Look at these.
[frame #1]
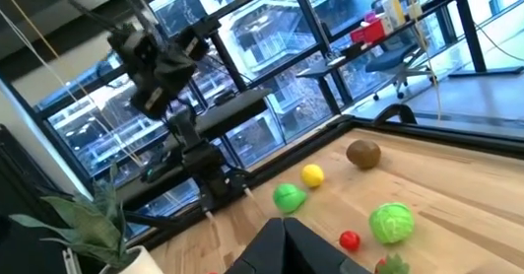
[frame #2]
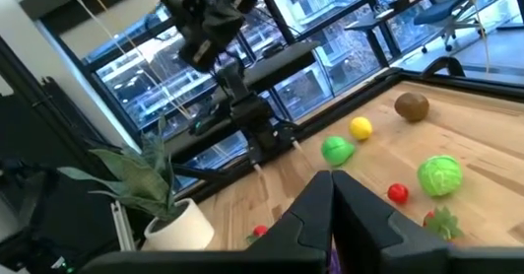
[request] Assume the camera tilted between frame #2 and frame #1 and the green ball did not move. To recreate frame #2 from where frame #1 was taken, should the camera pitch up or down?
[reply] down
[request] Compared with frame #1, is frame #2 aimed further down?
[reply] yes
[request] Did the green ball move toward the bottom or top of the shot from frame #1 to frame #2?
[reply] top
